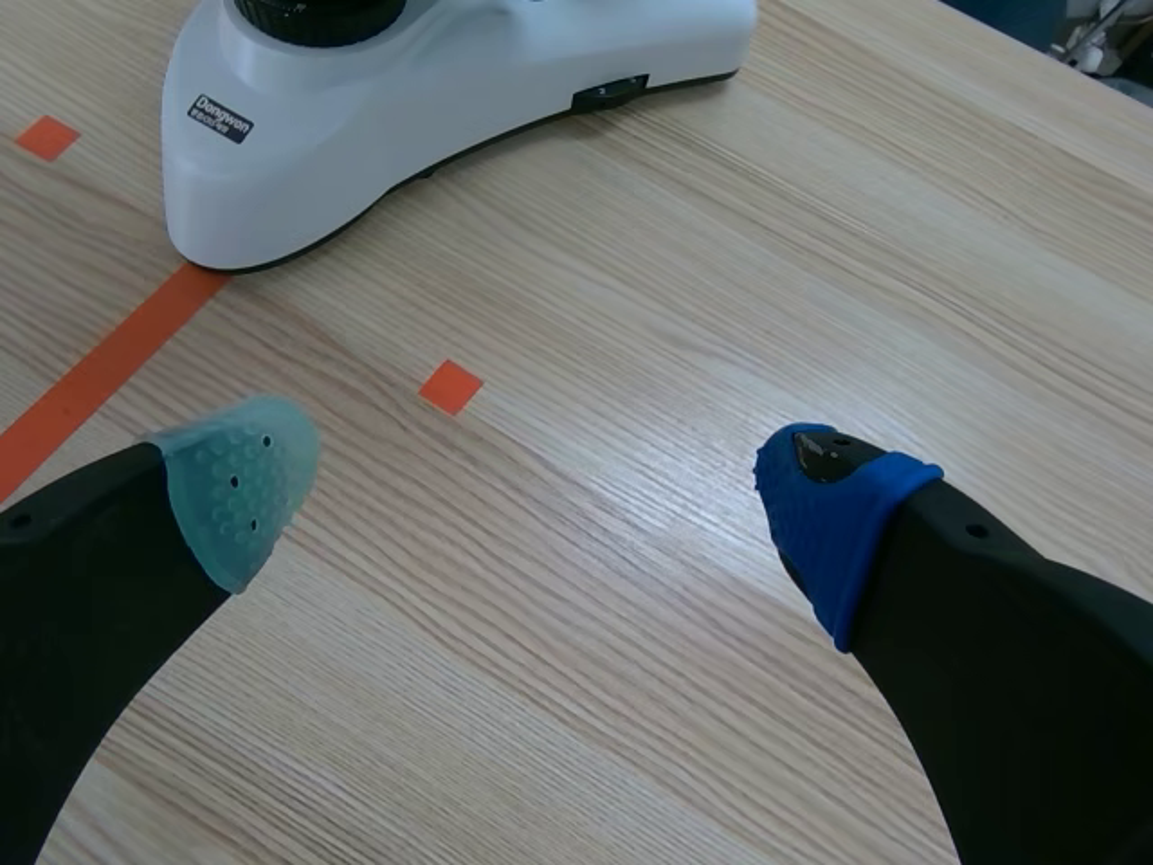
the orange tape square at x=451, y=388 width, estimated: 0.7 inches.
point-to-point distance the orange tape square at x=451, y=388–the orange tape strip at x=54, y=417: 5.8 inches.
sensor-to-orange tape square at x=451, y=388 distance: 11.5 inches.
